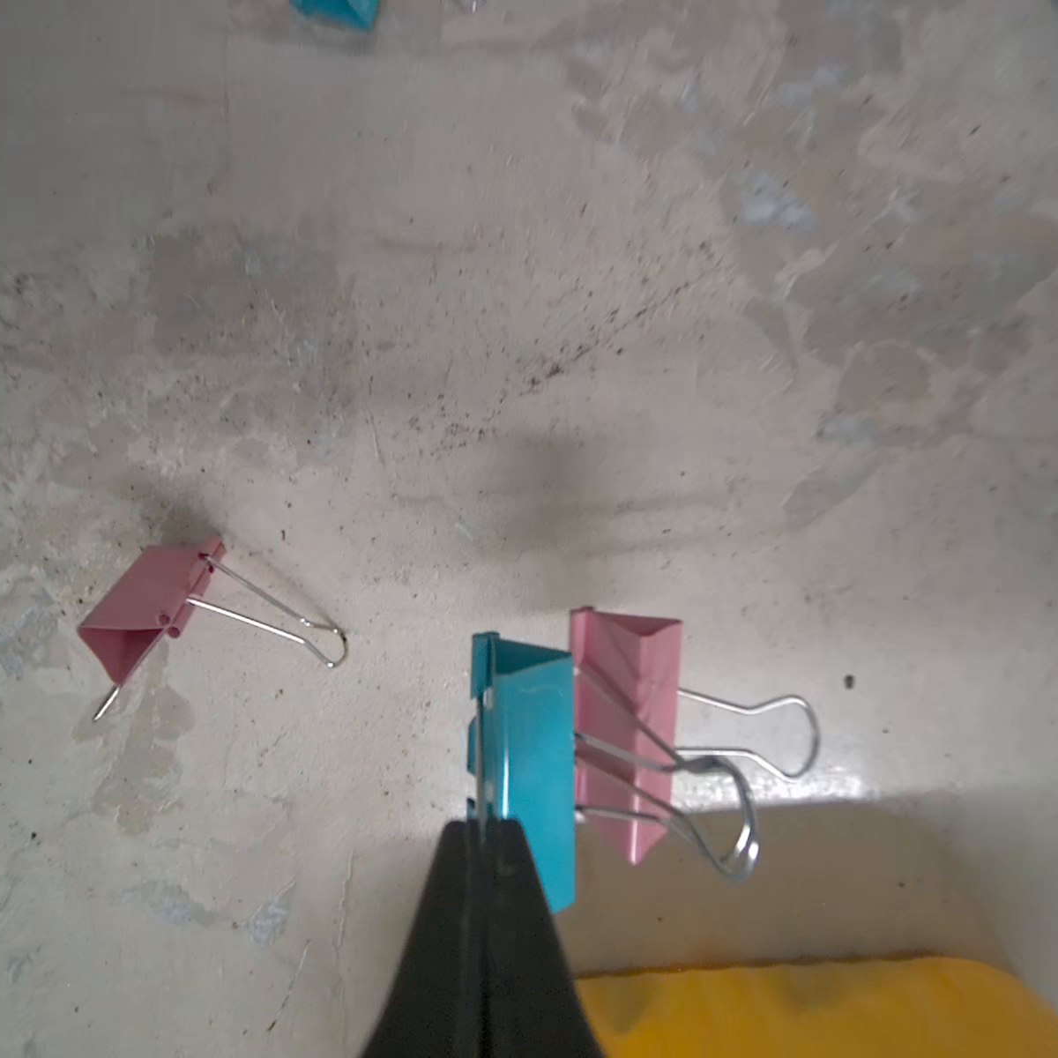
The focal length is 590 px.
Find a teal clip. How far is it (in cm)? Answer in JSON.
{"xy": [511, 773], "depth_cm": 11.0}
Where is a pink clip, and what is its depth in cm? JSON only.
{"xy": [617, 644], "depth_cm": 15.7}
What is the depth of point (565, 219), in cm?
18.6
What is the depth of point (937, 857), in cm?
20.0
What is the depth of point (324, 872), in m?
0.216
